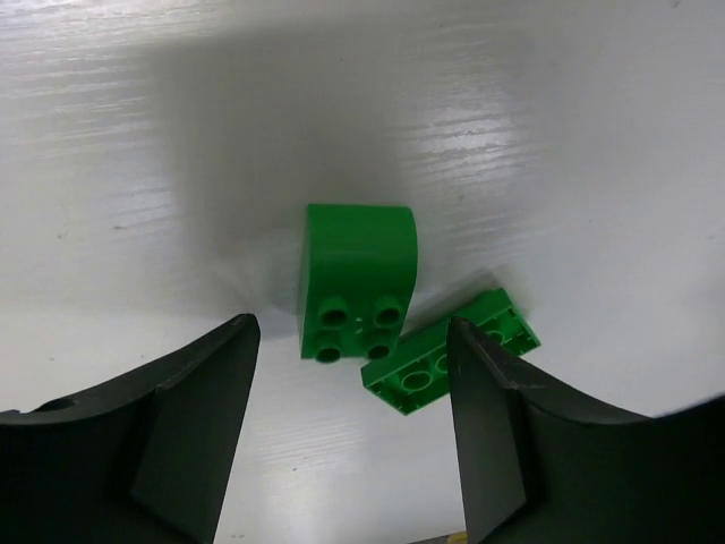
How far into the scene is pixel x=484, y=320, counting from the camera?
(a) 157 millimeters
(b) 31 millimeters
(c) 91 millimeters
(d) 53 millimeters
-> a
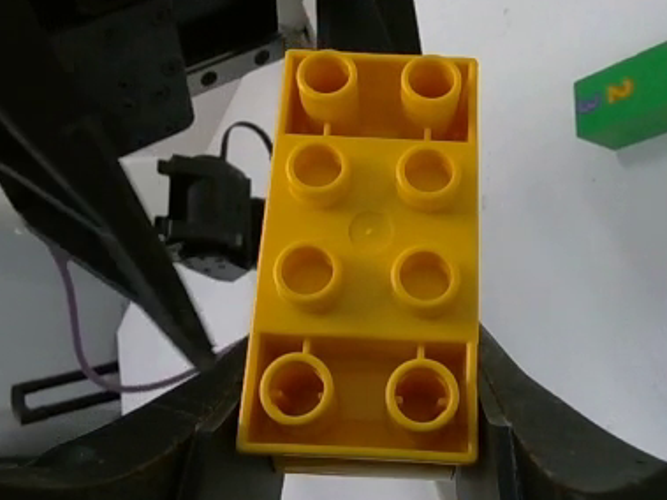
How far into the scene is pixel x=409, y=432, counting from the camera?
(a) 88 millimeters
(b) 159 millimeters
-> a
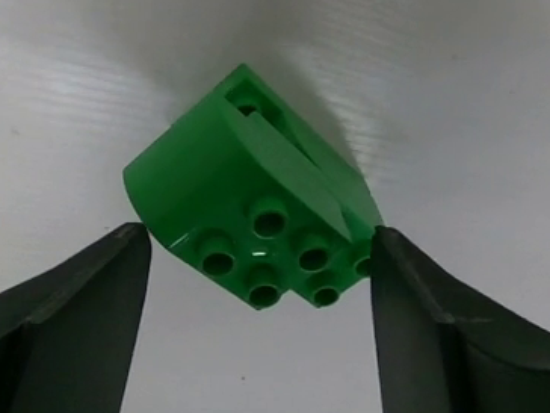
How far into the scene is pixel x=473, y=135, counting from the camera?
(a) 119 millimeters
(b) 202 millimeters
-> b
